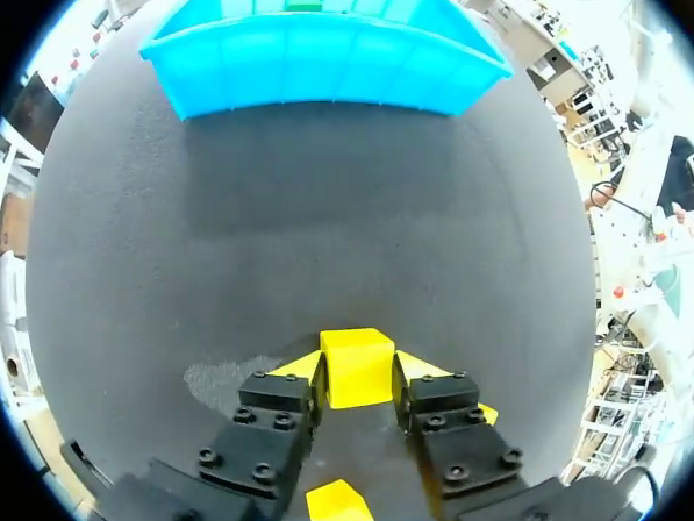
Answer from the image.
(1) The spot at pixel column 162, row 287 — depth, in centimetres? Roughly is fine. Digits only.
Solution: 11
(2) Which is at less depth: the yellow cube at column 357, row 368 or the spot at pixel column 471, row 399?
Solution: spot at pixel column 471, row 399
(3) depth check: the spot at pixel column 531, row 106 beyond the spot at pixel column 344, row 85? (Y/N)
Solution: Y
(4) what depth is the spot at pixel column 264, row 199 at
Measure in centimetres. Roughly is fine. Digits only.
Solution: 13
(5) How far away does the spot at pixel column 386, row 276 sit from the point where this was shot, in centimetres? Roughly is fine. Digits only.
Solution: 14
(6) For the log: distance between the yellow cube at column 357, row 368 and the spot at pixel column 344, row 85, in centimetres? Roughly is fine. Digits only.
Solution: 16
